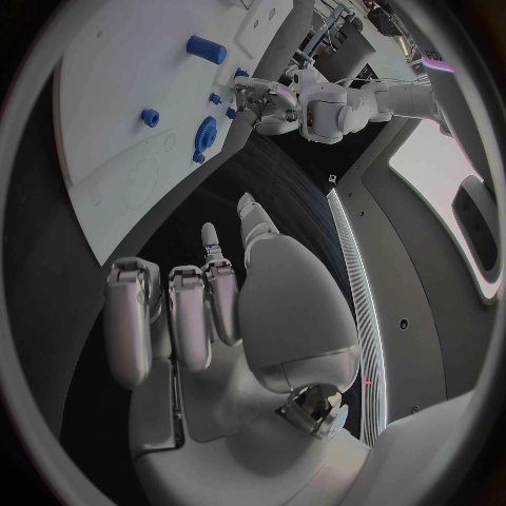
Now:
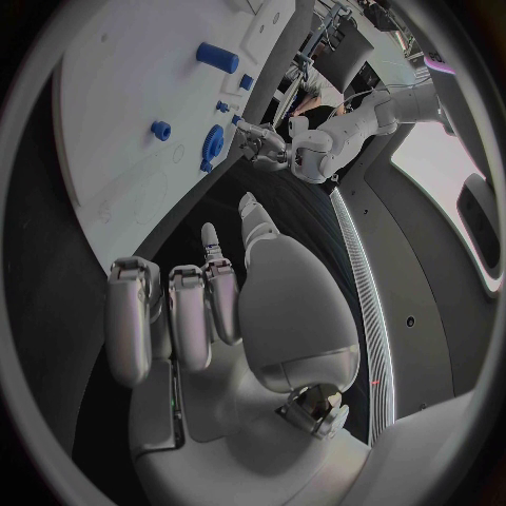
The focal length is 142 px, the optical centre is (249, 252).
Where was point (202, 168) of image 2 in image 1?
[195, 158]
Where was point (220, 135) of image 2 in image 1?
[213, 127]
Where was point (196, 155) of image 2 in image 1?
[188, 145]
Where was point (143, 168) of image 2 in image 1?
[134, 154]
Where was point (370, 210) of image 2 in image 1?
[366, 212]
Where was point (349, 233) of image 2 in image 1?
[345, 234]
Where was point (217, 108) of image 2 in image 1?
[210, 99]
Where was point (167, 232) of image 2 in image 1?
[158, 221]
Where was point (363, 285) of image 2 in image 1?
[357, 287]
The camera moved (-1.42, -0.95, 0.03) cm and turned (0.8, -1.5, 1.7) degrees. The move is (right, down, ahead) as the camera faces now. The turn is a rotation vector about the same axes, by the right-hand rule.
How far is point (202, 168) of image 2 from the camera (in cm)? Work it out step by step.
Match in image 1: (195, 158)
Lens distortion: too large to triangulate
Depth by eye ≈ 25.7 cm
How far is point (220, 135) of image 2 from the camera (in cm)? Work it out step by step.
Match in image 1: (213, 127)
Lens distortion: too large to triangulate
Depth by eye ≈ 23.4 cm
